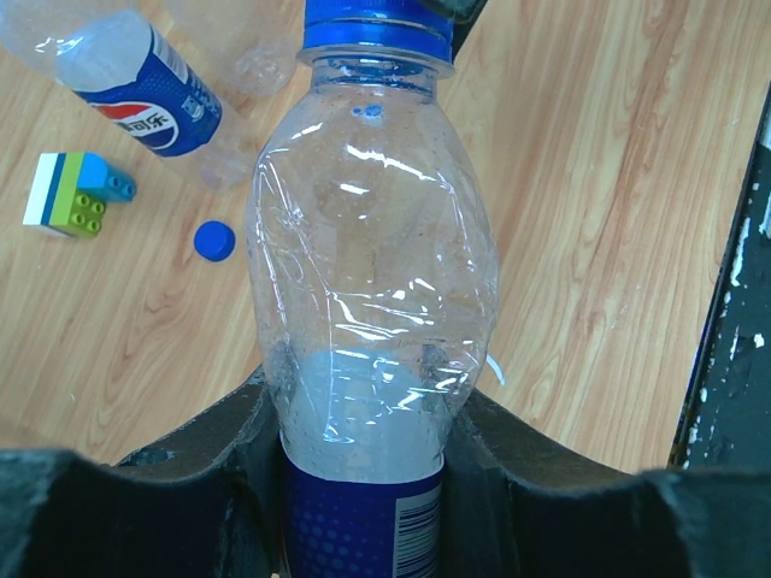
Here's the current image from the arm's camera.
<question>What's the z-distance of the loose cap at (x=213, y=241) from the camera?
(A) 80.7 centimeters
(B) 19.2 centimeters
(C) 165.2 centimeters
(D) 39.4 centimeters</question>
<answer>D</answer>
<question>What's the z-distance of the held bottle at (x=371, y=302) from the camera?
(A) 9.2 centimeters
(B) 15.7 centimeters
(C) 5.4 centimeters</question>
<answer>A</answer>
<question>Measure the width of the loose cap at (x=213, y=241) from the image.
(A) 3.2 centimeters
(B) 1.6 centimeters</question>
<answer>A</answer>
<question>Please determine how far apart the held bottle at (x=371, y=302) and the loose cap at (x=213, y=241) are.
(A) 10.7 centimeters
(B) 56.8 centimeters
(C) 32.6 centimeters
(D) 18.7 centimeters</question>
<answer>C</answer>
